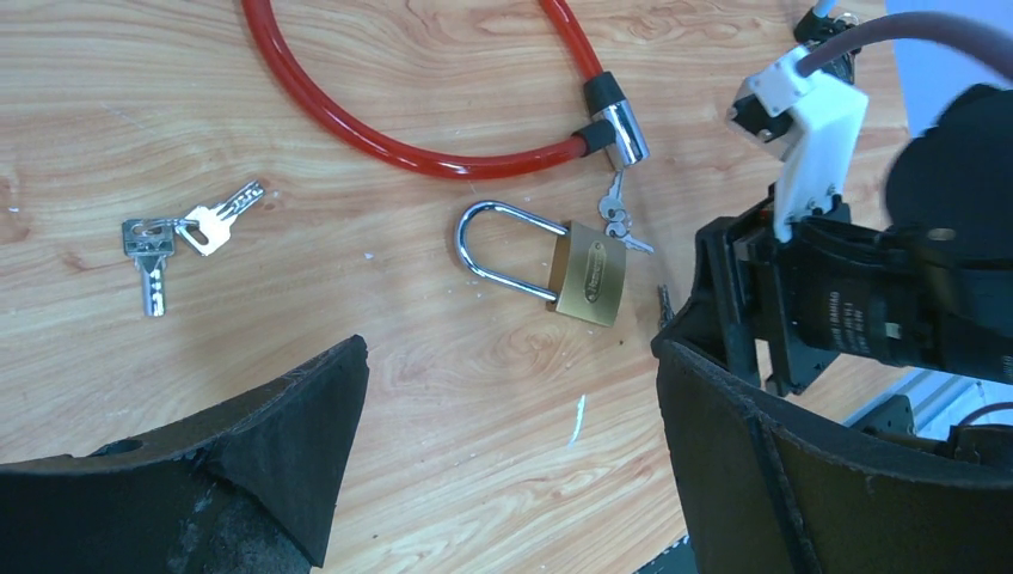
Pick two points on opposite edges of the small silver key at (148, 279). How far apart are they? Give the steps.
Physical size ~ 3.9 cm
Opposite edges: (148, 220), (148, 315)
Apparent size = 315 - 220 = 95 px
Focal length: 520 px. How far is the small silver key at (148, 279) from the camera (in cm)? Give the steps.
Distance from the camera = focal length * physical size / apparent size = 520 * 3.9 / 95 = 21.3 cm
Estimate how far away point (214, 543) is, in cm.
7.3
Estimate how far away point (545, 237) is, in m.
0.318
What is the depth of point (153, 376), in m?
0.212
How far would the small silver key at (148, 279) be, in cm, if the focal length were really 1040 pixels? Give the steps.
Distance from the camera = focal length * physical size / apparent size = 1040 * 3.9 / 95 = 42.7 cm
